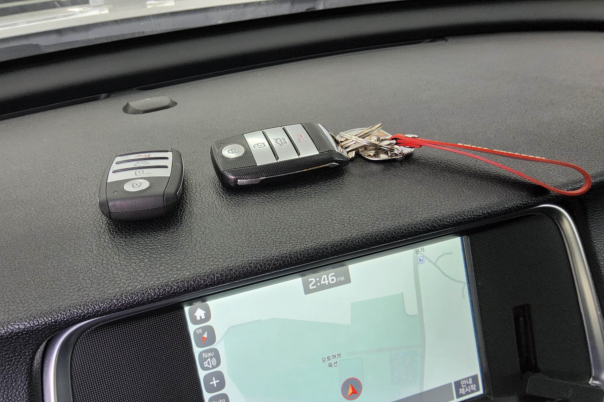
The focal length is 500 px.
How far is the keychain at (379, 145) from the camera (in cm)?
30.3
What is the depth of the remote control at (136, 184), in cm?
27.9
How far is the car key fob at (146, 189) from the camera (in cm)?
27.9
